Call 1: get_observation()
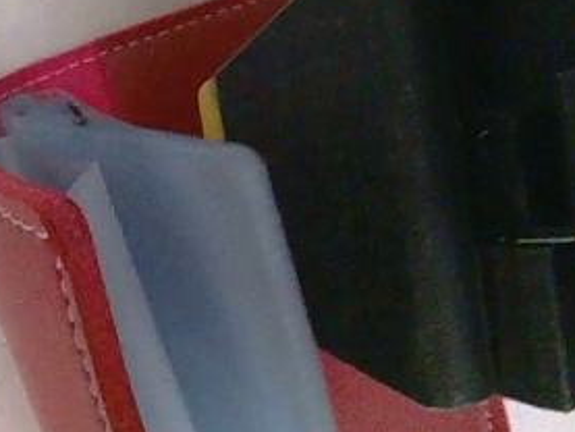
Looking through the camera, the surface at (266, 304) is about 4.5 in away.
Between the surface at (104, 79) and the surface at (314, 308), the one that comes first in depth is the surface at (314, 308).
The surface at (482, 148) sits 4.0 in from the camera.
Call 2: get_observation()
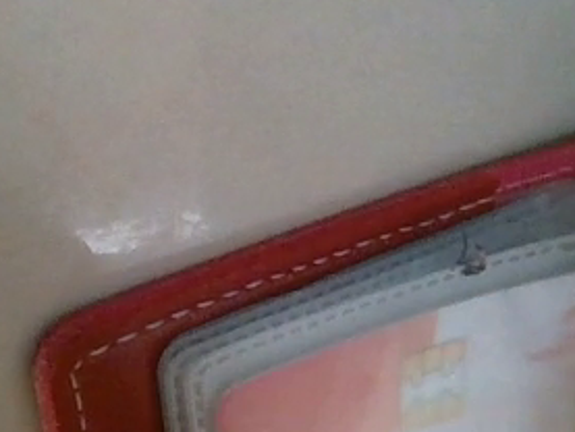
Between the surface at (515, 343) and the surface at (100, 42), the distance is 2.4 in.
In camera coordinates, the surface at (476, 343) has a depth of 3.9 in.
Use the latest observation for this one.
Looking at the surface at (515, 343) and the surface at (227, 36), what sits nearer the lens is the surface at (227, 36).
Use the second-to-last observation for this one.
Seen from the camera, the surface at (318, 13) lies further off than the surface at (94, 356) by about 1.1 in.
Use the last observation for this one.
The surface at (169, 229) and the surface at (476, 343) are 1.6 in apart.
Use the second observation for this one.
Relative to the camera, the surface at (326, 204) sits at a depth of 3.5 in.
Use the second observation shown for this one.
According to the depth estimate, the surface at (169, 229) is 3.1 in from the camera.
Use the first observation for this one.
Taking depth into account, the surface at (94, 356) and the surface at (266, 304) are 1.5 in apart.
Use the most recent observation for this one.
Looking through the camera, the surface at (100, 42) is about 2.6 in away.
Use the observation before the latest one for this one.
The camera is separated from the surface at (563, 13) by 3.7 in.
